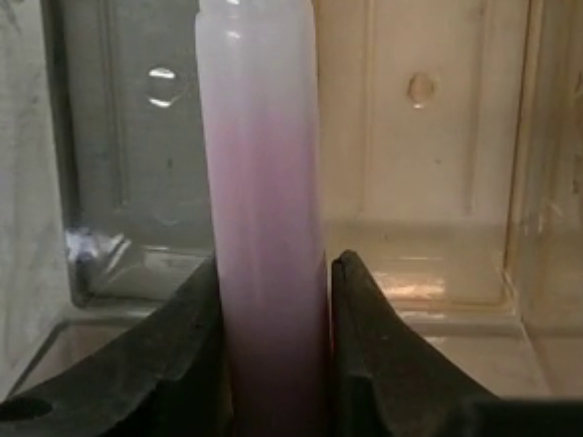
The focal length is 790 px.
**Say which is nearer to the lens: the point at (x=358, y=342) or the point at (x=180, y=256).
(a) the point at (x=180, y=256)
(b) the point at (x=358, y=342)**
b

**How much distance separates the camera from the point at (x=520, y=272)?
(a) 43.5 centimeters
(b) 24.2 centimeters
(c) 78.4 centimeters
(d) 13.4 centimeters**
b

**depth from camera for the point at (x=344, y=118)
(a) 9.5 centimeters
(b) 14.7 centimeters
(c) 22.7 centimeters**
c

**Is the point at (x=418, y=8) in excess of 45 centimeters from the lens?
(a) Yes
(b) No**
b

**Range to the point at (x=36, y=166)?
(a) 13.2 centimeters
(b) 4.3 centimeters
(c) 23.1 centimeters
(d) 7.5 centimeters**
c

**need distance the point at (x=418, y=8) to the point at (x=478, y=32)
(a) 0.8 centimeters
(b) 1.8 centimeters**
b

**Could you estimate how far the point at (x=478, y=32) is from the camera?
(a) 21.5 centimeters
(b) 11.1 centimeters**
a

